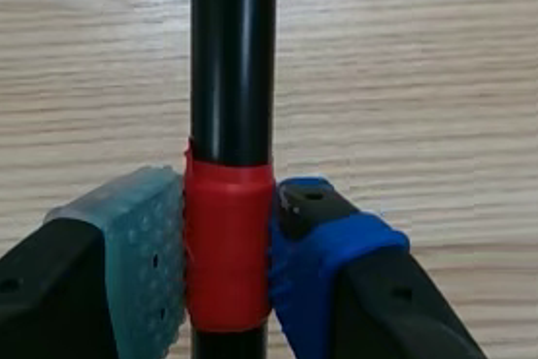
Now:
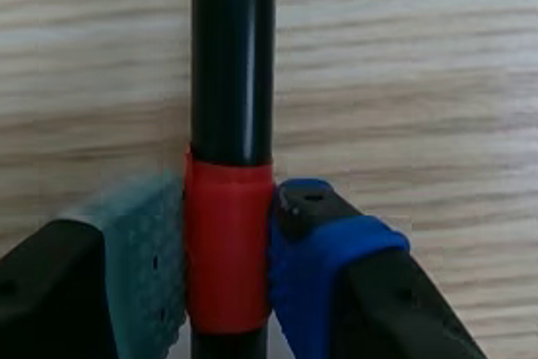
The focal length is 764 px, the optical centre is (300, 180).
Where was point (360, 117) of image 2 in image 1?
hidden
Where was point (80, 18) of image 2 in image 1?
hidden
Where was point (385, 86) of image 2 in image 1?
hidden
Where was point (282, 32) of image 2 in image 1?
hidden
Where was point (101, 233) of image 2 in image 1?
on the gripper
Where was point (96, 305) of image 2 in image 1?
on the gripper
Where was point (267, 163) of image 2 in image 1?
on the gripper
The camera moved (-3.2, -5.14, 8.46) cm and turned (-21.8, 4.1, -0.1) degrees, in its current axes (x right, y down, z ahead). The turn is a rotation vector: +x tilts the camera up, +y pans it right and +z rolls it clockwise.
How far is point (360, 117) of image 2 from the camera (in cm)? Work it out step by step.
Same point in image 1: hidden, so can't triangulate
Estimated depth ≈ 14.3 cm
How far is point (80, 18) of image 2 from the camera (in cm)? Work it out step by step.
Same point in image 1: hidden, so can't triangulate
Estimated depth ≈ 12.9 cm
